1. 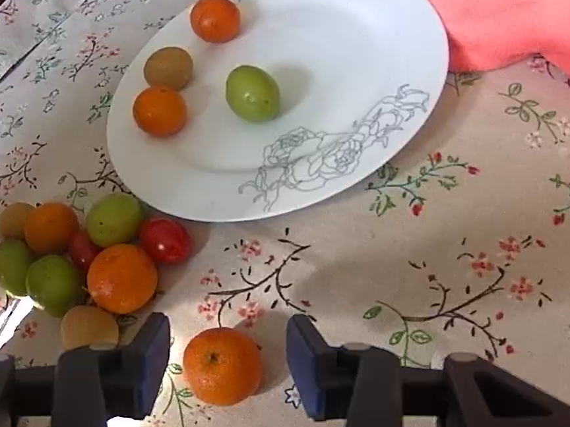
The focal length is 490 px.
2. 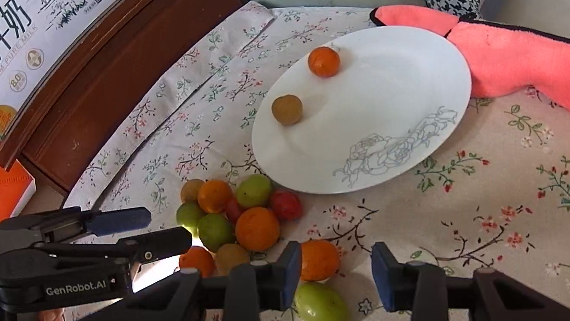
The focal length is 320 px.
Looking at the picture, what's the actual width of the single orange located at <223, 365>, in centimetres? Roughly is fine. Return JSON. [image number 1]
{"value_cm": 3}
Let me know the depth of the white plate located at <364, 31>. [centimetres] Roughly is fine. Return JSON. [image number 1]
{"value_cm": 27}
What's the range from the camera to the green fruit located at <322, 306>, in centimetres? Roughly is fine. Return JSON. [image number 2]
{"value_cm": 18}
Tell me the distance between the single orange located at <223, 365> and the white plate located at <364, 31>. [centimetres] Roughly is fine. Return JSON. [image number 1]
{"value_cm": 20}
